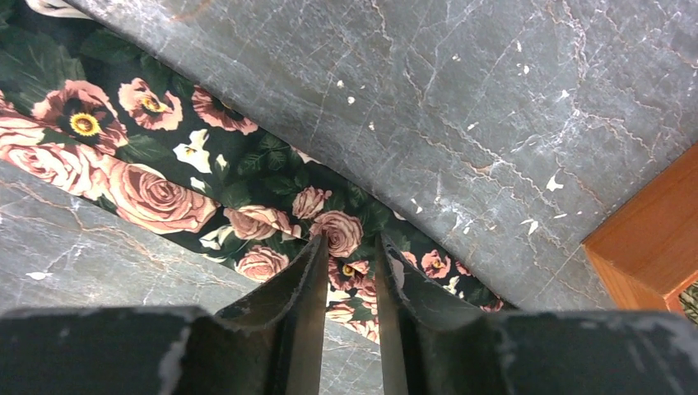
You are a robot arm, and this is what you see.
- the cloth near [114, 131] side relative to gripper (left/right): Left
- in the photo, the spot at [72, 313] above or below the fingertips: Below
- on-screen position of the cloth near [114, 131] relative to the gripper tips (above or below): Above
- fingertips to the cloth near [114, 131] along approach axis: 0.009 metres
